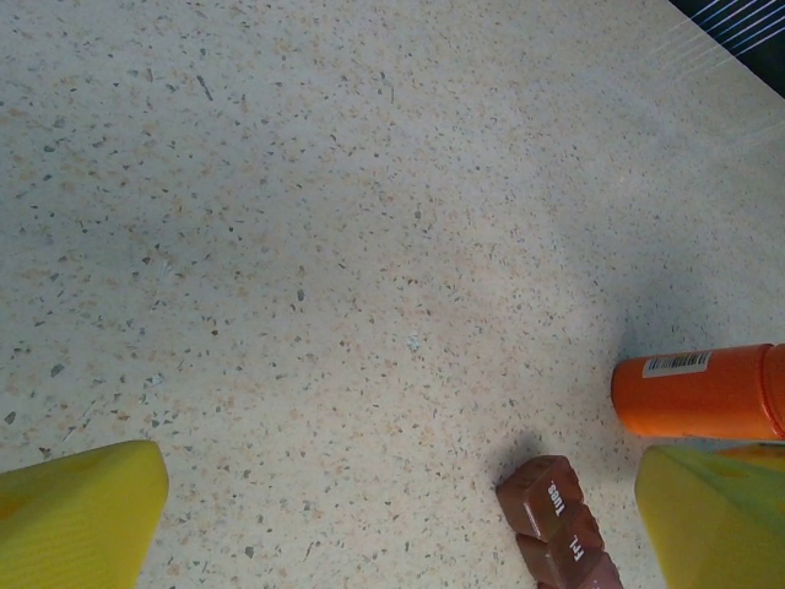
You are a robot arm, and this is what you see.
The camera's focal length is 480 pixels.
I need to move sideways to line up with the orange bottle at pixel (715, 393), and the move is 7.0 inches to the right.
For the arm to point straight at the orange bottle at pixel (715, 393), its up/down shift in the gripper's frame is 3.8 inches down.
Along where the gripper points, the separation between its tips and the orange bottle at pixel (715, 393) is 5.8 inches.
